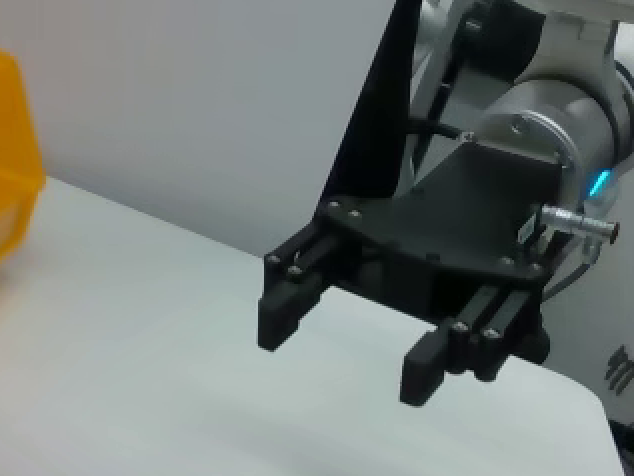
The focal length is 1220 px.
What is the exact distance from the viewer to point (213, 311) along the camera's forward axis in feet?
2.411

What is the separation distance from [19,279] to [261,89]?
279mm

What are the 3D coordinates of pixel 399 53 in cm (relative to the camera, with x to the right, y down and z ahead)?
(13.4, -30.6, 204.2)

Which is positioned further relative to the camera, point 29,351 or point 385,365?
point 385,365

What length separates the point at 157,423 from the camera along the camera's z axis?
22.39 inches

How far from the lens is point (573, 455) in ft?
2.381

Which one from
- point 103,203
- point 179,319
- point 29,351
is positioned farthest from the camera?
point 103,203

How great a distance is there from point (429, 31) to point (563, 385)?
1.664 m

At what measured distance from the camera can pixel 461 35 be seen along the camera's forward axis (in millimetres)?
2563

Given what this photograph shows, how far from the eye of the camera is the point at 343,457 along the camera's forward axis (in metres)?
0.609

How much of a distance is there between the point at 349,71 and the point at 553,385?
0.262 metres

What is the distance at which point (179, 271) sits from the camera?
2.555 feet

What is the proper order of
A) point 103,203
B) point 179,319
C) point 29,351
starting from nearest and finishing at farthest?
point 29,351 < point 179,319 < point 103,203

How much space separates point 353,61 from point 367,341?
0.216m

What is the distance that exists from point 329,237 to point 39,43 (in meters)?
0.507

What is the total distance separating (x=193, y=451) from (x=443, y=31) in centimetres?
207.9

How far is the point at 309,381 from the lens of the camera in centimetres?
68.8

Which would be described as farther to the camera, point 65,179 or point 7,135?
point 65,179

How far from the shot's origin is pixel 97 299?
2.251ft

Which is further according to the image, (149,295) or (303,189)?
(303,189)

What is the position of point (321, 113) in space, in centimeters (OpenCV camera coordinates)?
(0.3, -9.1, 89.1)

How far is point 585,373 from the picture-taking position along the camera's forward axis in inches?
117.71

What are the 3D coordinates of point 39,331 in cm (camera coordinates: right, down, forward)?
(-14.3, 4.8, 61.7)
